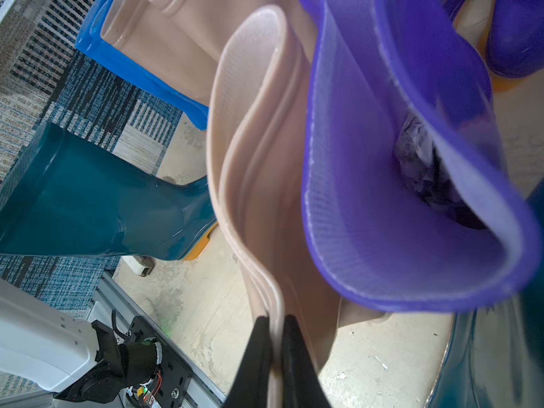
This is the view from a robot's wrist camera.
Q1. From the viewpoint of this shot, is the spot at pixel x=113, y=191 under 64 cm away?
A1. Yes.

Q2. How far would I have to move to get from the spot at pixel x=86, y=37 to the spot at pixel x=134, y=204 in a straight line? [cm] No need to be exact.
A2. About 24 cm.

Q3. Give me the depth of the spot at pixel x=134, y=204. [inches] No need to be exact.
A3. About 13 in.

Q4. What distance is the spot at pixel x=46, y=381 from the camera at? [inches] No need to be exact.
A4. About 11 in.

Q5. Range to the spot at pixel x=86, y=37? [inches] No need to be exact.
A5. About 13 in.

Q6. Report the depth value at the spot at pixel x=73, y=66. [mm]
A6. About 513 mm.

